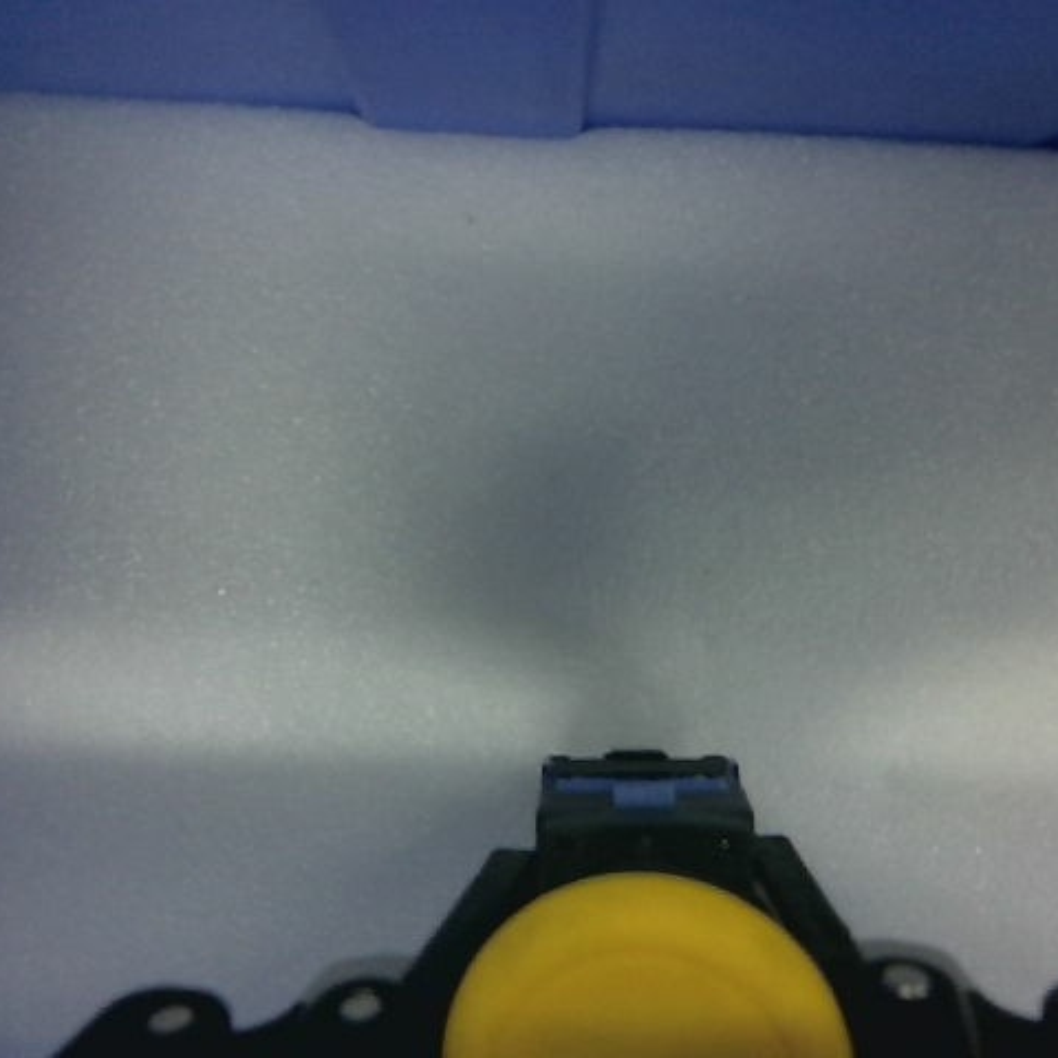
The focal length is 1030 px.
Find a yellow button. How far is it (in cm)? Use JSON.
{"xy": [620, 964], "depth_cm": 10.5}
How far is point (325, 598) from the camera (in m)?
0.17
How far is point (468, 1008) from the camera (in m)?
0.11
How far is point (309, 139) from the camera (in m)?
0.16
